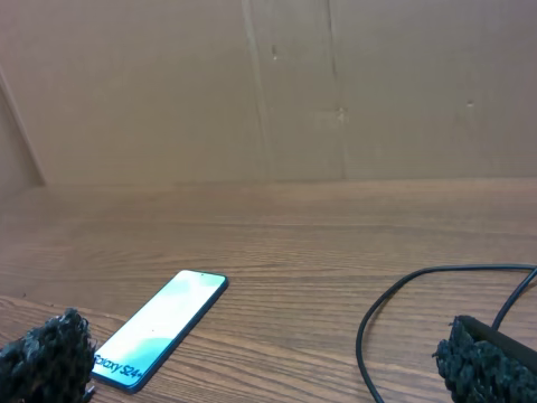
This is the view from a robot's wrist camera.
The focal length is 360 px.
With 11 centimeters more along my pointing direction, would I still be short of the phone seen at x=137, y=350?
Yes
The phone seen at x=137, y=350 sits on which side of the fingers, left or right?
Left
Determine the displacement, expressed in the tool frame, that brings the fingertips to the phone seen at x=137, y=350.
Left by 13.4 centimeters / down by 20.7 centimeters / forward by 18.4 centimeters
